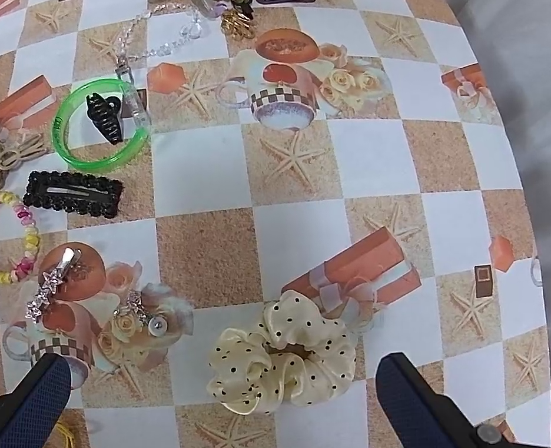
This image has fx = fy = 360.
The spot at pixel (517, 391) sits 9.6 inches from the camera.
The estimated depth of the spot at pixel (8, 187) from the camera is 8.9 inches.
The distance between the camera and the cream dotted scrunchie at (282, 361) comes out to 8.1 inches.
